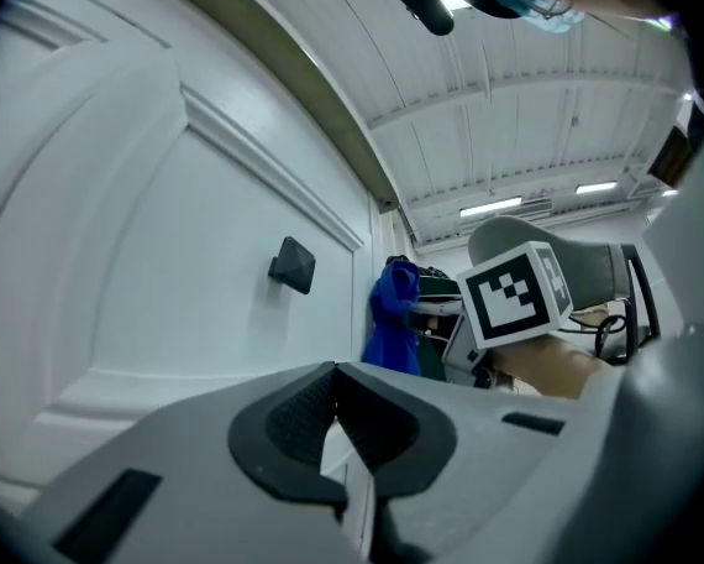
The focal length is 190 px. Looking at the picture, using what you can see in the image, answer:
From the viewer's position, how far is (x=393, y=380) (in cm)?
8.7

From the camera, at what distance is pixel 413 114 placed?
1.73m

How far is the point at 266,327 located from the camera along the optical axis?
4.16 inches

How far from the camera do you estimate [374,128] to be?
6.341 feet

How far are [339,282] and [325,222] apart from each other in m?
0.06

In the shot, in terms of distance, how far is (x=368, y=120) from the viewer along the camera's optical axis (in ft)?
6.33

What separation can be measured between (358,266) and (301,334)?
12.0 cm

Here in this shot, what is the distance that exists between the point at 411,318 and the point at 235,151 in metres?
0.22

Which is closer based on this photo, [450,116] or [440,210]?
[450,116]

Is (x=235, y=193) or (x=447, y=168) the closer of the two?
(x=235, y=193)

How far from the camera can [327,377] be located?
97mm

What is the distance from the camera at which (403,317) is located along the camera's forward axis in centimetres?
21.1

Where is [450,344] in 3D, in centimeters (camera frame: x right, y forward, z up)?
(8.9, 15.5, -5.6)

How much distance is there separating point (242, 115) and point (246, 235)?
9.0cm

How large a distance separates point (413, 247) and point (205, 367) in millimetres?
4527

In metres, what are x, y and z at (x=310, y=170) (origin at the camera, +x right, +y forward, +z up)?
(-0.039, 0.159, 0.108)

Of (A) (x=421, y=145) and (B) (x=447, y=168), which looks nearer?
(A) (x=421, y=145)

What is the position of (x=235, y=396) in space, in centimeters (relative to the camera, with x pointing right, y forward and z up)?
(-4.8, 6.2, -4.9)

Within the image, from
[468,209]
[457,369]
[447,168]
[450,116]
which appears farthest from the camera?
[468,209]

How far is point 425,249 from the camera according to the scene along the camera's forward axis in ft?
14.08

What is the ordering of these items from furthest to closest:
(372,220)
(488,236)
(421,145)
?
(421,145)
(488,236)
(372,220)

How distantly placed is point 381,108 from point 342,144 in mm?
2512

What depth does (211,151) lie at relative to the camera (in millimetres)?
76
